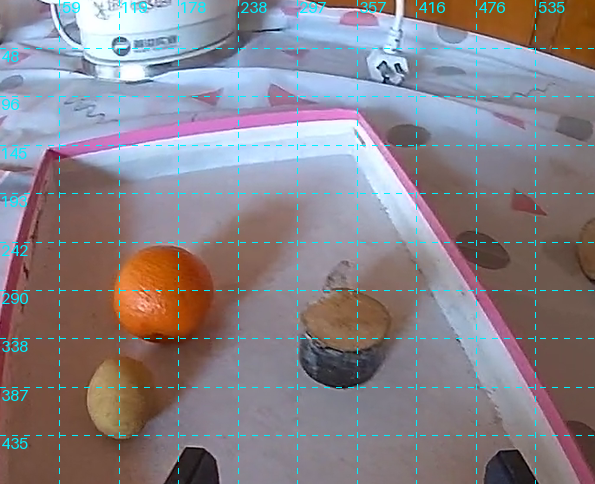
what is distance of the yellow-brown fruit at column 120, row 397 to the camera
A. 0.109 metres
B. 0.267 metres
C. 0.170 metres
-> C. 0.170 metres
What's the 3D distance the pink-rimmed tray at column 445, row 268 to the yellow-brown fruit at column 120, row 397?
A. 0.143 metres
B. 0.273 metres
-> A. 0.143 metres
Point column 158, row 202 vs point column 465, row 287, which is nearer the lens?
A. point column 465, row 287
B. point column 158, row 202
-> A. point column 465, row 287
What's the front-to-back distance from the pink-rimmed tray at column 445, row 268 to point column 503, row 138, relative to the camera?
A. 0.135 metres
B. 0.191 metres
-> A. 0.135 metres
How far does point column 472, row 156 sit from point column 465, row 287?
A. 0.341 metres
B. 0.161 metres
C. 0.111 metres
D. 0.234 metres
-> B. 0.161 metres
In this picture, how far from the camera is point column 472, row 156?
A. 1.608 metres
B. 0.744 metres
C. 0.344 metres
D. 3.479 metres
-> C. 0.344 metres
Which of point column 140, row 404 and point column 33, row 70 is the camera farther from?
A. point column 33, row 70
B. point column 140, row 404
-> A. point column 33, row 70
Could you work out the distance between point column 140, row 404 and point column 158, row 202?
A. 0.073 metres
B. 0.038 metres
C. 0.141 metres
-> C. 0.141 metres
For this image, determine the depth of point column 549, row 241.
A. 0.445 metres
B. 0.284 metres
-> B. 0.284 metres
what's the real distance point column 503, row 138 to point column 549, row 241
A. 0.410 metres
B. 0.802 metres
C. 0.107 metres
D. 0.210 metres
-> C. 0.107 metres
